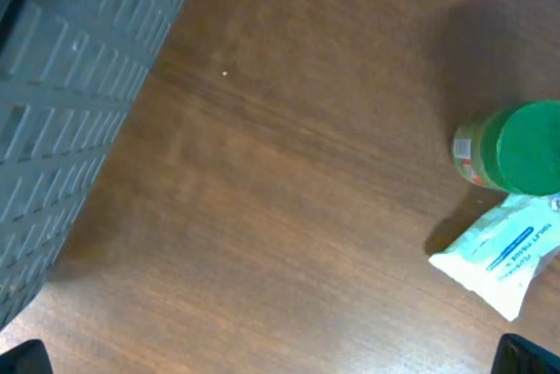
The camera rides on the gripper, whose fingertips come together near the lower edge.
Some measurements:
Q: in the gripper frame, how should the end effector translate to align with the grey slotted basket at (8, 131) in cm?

Left 10.9cm, up 1.9cm

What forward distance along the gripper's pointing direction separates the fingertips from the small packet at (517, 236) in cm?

23.9cm

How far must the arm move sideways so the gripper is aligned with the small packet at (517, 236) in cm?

Right 19.3cm

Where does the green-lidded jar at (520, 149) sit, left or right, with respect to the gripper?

Right

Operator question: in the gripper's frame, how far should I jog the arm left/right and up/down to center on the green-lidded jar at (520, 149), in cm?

Right 16.7cm, down 2.8cm

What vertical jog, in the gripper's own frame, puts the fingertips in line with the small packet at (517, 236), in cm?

Down 10.8cm

